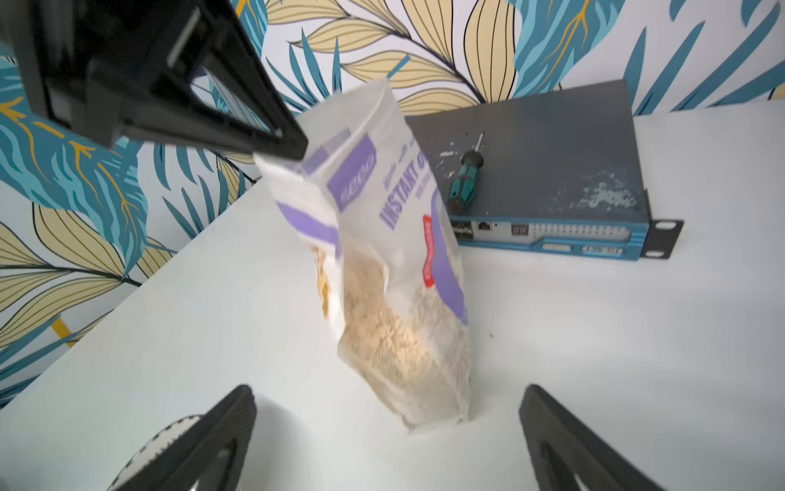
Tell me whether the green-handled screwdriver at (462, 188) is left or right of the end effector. Right.
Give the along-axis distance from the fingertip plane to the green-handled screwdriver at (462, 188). 0.23 m.
